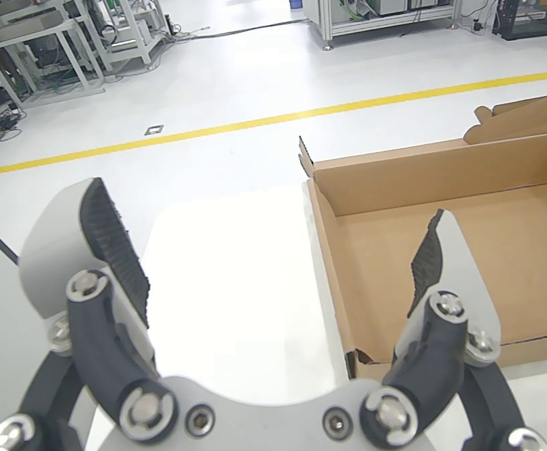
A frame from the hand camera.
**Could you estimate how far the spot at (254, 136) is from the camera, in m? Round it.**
1.99 m

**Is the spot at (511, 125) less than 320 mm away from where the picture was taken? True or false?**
false

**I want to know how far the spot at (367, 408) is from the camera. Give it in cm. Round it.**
6 cm

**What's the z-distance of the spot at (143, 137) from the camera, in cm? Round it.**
224 cm

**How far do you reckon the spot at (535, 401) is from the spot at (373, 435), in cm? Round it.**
28 cm

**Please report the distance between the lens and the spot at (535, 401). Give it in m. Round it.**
0.25 m

